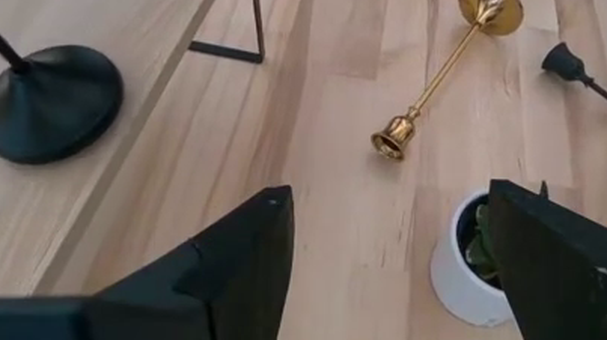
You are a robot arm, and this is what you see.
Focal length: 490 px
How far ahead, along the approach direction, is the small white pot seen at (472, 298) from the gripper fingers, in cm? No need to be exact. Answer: About 16 centimetres
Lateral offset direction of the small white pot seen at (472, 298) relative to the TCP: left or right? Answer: Right
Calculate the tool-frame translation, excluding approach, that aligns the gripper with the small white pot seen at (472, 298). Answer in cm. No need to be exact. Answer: 7 centimetres to the right, 16 centimetres down
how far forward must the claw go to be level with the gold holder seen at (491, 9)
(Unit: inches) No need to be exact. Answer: About 15 inches
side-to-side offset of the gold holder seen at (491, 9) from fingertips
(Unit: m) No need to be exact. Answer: 0.12 metres to the right
